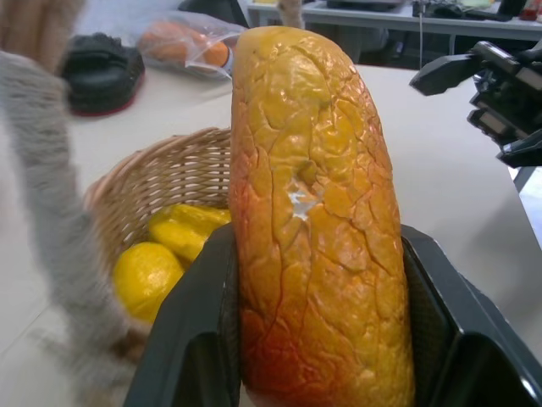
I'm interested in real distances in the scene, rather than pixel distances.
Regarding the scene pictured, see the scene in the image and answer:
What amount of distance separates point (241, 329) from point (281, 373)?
1.2 centimetres

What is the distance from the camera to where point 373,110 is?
3.30 inches

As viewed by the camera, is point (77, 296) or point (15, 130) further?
point (77, 296)

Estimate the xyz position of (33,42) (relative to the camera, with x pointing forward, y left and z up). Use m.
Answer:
(0.079, 0.056, 0.039)

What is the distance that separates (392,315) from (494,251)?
319mm

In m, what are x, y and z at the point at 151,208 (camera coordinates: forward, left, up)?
(0.269, 0.095, -0.002)

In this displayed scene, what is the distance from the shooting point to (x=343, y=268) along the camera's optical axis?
2.45 inches

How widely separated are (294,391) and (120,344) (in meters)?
0.089

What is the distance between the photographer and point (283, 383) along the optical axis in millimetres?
62

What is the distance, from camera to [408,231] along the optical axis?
0.253ft

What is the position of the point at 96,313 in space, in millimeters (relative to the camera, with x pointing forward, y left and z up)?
(110, 57, -36)

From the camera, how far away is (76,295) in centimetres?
10.4

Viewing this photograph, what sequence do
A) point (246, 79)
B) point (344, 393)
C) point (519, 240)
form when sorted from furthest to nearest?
1. point (519, 240)
2. point (246, 79)
3. point (344, 393)

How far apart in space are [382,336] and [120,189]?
210mm

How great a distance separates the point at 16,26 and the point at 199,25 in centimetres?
56.1

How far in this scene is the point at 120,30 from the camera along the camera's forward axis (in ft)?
2.060

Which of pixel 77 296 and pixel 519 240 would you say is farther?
pixel 519 240

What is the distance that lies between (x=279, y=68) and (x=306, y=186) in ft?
0.101

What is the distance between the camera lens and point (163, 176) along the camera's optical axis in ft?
0.872

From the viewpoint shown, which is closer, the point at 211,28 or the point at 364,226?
the point at 364,226

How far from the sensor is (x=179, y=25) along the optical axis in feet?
1.893

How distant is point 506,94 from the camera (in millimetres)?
222

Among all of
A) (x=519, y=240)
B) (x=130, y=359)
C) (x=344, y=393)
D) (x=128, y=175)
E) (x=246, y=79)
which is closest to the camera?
(x=344, y=393)
